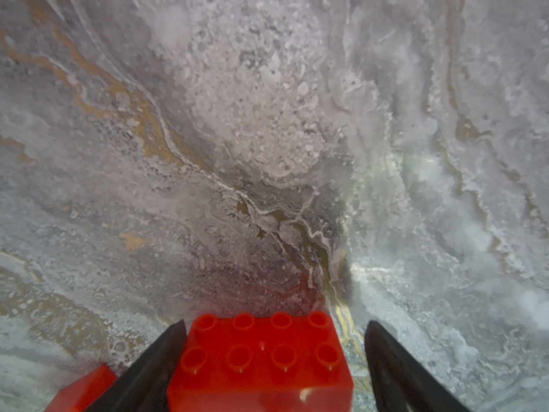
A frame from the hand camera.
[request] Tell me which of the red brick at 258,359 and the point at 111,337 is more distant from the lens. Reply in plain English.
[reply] It's the point at 111,337.
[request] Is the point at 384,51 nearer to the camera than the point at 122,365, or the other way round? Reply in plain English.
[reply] the point at 384,51
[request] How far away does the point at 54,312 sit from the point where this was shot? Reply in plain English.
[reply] Roughly 10.5 cm from the viewpoint.
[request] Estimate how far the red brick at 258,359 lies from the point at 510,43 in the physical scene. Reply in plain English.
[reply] 13.7 cm or so.
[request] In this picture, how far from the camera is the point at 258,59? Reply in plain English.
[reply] Looks like 7.8 cm.
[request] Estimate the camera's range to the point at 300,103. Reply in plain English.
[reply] It's roughly 8.2 cm from the lens.
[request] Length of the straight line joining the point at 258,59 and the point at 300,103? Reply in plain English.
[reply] Straight line: 1.9 cm.
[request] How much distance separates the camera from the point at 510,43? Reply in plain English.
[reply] Maybe 7.9 cm.
